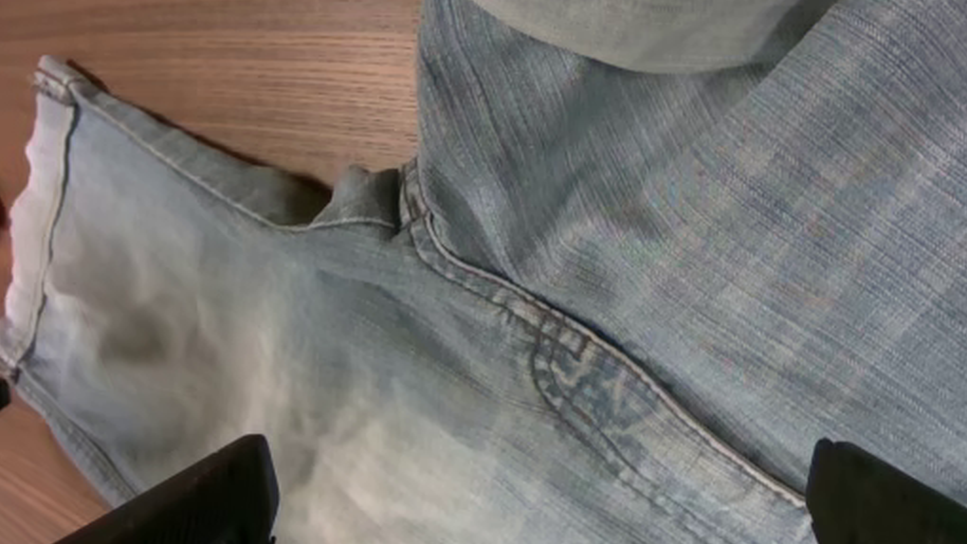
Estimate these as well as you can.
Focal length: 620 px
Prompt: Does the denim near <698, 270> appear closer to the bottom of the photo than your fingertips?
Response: no

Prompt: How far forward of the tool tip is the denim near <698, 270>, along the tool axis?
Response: roughly 4.1 inches

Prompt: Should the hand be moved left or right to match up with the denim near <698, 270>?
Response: right

